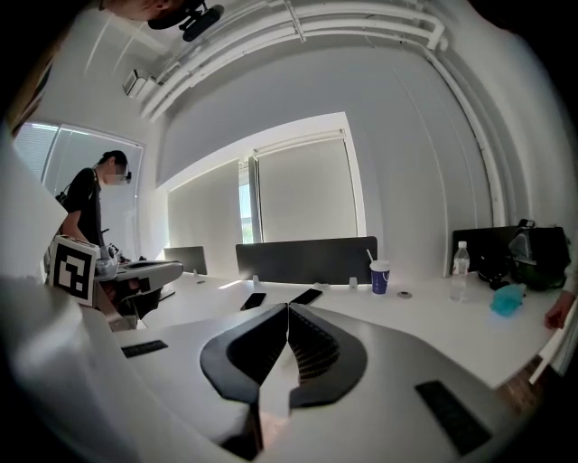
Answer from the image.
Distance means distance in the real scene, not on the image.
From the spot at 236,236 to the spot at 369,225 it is 93.8 cm.
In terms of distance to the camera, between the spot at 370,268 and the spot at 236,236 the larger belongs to the spot at 236,236.
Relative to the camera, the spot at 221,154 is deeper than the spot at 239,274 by 13.4 cm.
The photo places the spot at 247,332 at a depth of 6.3 cm.
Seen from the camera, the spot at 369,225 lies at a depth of 64.6 cm.
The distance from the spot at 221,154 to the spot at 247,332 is 127.5 cm.
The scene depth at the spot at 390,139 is 59.3 cm.
